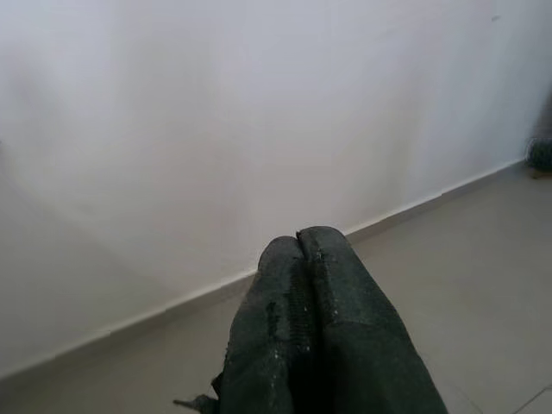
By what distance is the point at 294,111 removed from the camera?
2.577ft

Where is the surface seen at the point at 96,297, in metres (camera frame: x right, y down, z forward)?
(-0.422, 0.212, 0.807)

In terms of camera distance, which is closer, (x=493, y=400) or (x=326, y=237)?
(x=326, y=237)

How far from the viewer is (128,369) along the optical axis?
843 millimetres

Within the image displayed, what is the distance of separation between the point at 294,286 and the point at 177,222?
29.99 inches

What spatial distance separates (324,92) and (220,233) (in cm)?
41.5

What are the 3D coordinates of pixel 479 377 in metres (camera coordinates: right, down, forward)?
(0.479, 0.408, 0.833)

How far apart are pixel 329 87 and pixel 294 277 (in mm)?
784

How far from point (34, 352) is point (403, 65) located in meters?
1.109

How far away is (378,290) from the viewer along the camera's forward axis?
0.229 ft

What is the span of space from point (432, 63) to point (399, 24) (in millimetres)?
162

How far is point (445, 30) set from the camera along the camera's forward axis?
2.807 feet

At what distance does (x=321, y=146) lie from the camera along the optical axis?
0.870 metres

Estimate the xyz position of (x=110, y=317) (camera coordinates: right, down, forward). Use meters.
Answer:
(-0.413, 0.274, 0.858)

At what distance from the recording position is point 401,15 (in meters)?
0.783

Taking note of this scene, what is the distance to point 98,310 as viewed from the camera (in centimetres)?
82.9

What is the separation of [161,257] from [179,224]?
0.097 m

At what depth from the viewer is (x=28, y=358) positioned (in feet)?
2.678

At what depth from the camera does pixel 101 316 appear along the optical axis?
2.759 feet
